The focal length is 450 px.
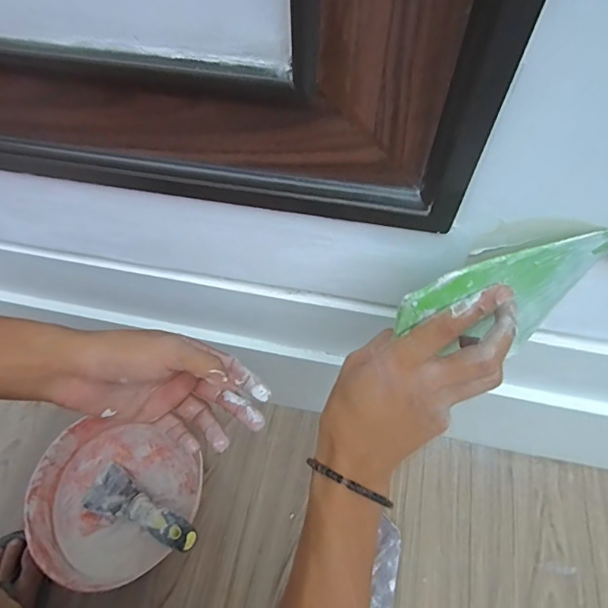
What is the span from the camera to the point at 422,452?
615mm

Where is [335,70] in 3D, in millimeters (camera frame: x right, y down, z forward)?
(16, -116, 224)

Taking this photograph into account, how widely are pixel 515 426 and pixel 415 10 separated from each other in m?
0.536

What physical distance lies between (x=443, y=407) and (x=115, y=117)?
11.23 inches

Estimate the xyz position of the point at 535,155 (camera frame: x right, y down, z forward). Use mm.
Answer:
(124, -79, 242)

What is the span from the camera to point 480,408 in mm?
584

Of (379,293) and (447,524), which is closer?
(379,293)

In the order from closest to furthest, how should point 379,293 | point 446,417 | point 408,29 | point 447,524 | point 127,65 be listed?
point 408,29, point 127,65, point 446,417, point 379,293, point 447,524

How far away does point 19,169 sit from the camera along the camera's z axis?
0.325 metres

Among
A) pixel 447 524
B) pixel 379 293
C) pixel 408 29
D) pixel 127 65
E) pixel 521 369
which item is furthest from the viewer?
pixel 447 524

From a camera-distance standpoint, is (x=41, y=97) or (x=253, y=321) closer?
(x=41, y=97)

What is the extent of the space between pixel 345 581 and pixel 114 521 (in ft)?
1.276

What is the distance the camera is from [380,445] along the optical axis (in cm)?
31.2

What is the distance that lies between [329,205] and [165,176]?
11.3 cm

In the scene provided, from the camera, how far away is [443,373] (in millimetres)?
298

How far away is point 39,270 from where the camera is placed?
470 mm

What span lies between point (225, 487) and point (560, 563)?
42.5cm

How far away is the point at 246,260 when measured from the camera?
1.268 ft

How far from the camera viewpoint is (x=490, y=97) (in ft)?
0.695

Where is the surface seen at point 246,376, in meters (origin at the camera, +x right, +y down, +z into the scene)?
(-0.049, 0.061, 0.383)

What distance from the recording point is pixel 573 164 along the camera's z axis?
242mm

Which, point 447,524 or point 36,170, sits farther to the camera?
point 447,524

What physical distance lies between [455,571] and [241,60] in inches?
23.16
